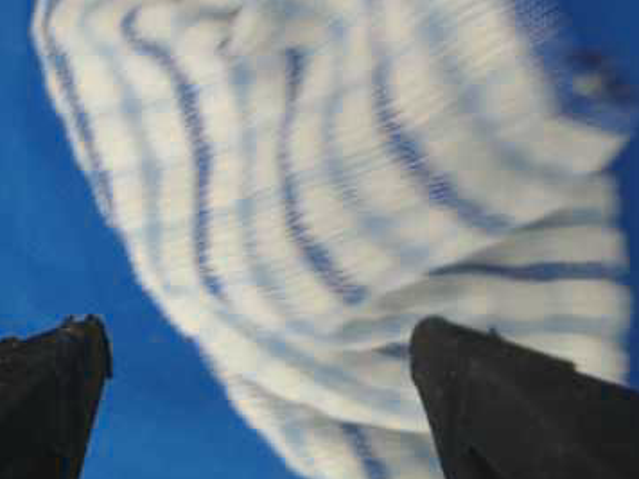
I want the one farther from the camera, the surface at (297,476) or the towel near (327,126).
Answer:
I think the surface at (297,476).
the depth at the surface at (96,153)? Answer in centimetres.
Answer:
Close to 23.8 centimetres.
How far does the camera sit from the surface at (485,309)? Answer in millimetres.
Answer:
The surface at (485,309) sits about 243 millimetres away.
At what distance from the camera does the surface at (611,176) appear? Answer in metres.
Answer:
The camera is 0.273 metres from the surface at (611,176).
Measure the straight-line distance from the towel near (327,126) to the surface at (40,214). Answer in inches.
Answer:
Best guess: 2.7 inches.
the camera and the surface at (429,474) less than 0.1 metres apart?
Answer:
No.
